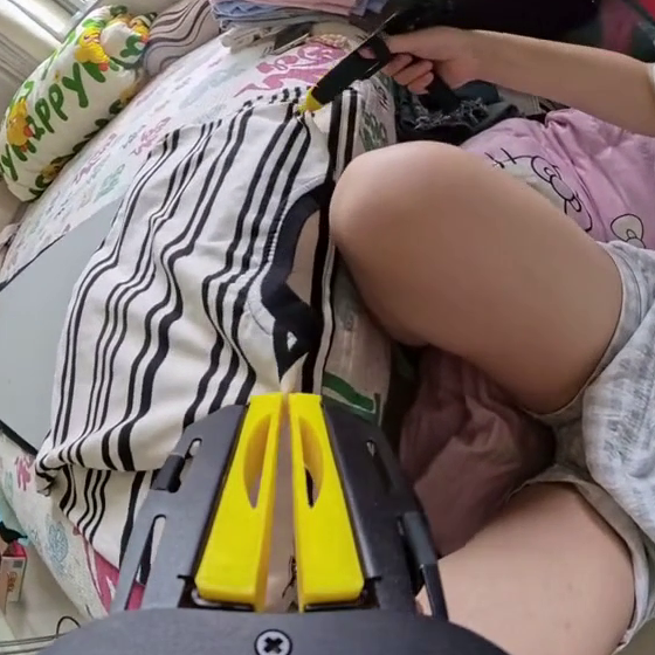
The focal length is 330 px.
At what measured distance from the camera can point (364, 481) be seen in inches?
3.16

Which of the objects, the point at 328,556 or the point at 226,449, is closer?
the point at 328,556

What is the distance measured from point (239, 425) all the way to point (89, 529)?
273mm

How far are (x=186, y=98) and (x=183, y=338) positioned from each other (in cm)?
68.9

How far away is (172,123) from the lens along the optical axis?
56.8 centimetres

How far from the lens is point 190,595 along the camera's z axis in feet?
0.16

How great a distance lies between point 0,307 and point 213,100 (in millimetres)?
1055

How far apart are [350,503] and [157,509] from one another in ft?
0.16

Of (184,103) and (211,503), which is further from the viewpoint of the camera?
(184,103)

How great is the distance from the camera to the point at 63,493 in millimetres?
249

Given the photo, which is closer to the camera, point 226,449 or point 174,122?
point 226,449

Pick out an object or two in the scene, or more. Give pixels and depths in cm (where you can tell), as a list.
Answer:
- grey board [27, 330]: 48.4 cm
- striped shirt [185, 283]

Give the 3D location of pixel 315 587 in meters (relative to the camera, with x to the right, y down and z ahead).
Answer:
(-0.001, 0.052, 0.053)

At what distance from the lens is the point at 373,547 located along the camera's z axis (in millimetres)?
62

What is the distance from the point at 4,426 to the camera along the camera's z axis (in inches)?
15.96

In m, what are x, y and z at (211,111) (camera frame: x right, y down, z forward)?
(-0.190, -0.393, 0.501)

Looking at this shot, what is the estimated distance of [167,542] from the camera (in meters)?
0.06

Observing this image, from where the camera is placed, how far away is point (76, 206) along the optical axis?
0.67 m
